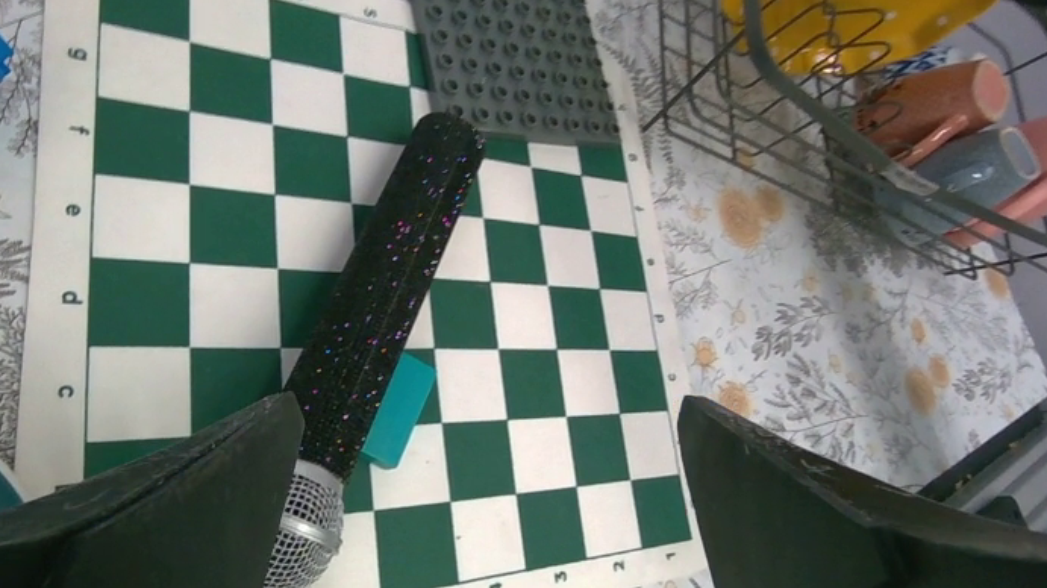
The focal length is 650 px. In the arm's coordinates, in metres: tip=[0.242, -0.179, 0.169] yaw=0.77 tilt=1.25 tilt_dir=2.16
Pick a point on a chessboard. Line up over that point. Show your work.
Chessboard: at (234, 82)
Spot straight below the gripper: (340, 467)
Gap right in the image ≈ -0.057 m
Gap up in the image ≈ 0.182 m
Image right, in the arm's axes = (cos(yaw), sin(yaw)) = (cos(0.77), sin(0.77)) = (0.718, 0.696)
Image up, in the arm's axes = (-sin(yaw), cos(yaw)) = (-0.696, 0.718)
Move = gap right × image right + gap up × image up = -0.057 × (0.718, 0.696) + 0.182 × (-0.696, 0.718) = (-0.168, 0.091) m
New position = tip + move = (0.242, -0.179) + (-0.168, 0.091) = (0.074, -0.088) m
Length of the move = √((-0.168)² + 0.091²) = 0.191 m
Lined up to begin with (within 0.02 m)? 0.191 ≥ 0.02, so no
